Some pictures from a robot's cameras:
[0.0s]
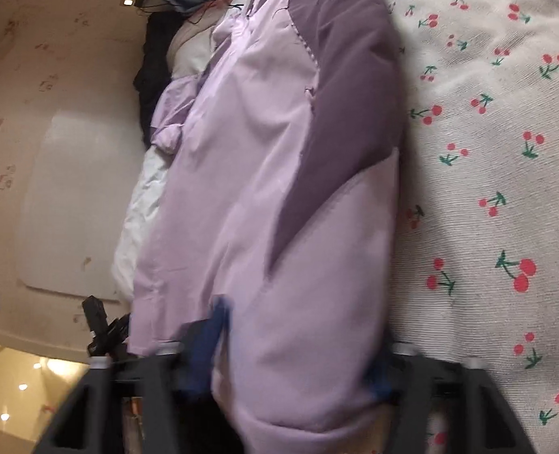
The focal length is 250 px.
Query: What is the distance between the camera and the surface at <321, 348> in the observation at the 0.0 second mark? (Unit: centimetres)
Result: I'd estimate 7.3 cm.
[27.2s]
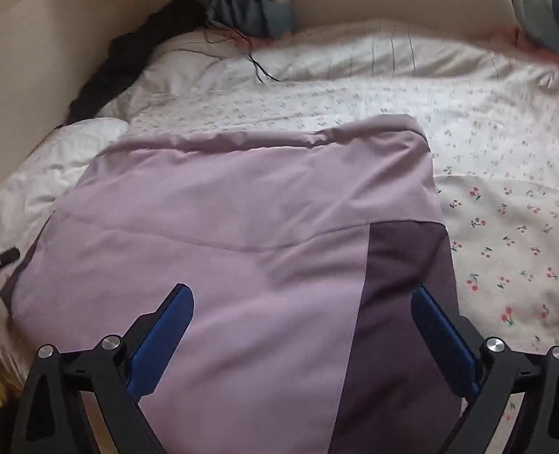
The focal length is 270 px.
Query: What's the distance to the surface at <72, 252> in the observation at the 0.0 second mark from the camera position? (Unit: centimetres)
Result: 80.9 cm or so.
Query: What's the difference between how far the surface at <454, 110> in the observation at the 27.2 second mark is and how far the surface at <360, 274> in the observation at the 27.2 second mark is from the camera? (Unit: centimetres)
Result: 18.9 cm farther.
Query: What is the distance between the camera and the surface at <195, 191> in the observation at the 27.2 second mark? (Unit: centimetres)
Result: I'd estimate 25.2 cm.
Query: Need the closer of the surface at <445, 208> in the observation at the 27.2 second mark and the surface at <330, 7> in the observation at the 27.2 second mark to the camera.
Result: The surface at <445, 208> in the observation at the 27.2 second mark sits closer.
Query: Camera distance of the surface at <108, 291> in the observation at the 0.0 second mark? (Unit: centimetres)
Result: The camera is 90.3 cm from the surface at <108, 291> in the observation at the 0.0 second mark.
